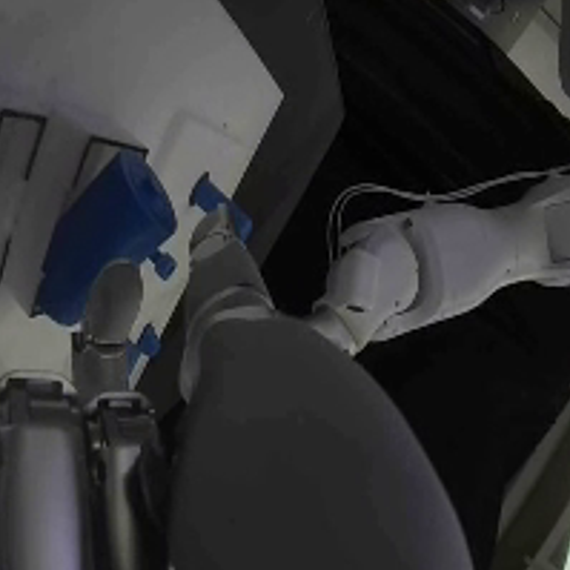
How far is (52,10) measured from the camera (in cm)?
9.6

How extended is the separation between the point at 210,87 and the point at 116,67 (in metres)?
0.088

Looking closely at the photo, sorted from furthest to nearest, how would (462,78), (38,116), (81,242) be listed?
(462,78) → (81,242) → (38,116)

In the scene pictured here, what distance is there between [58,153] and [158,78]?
0.068m

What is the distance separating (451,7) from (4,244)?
1.550 metres

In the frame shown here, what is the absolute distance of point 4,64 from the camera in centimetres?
8.8

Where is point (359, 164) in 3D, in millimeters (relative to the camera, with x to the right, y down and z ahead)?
(259, -323, 1315)

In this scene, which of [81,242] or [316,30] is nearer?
[81,242]

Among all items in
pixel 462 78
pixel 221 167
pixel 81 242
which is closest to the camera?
pixel 81 242

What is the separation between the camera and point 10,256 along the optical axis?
0.384 feet

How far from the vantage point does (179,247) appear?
0.940 feet

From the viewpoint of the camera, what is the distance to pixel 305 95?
0.413m

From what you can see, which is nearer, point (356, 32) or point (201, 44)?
point (201, 44)

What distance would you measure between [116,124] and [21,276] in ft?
0.221

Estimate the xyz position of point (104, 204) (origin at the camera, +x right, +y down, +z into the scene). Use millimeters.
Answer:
(-64, -25, 128)

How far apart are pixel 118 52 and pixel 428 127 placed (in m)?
1.347

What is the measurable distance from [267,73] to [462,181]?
1208 mm

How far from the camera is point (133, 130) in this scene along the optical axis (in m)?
0.167

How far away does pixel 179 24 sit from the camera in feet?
0.529

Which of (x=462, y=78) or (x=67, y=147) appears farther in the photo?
(x=462, y=78)

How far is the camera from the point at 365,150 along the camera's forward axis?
1.320 meters

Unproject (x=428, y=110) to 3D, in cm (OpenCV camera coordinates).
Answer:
(50.9, -47.7, 129.6)

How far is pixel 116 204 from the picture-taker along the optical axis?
12.8 cm
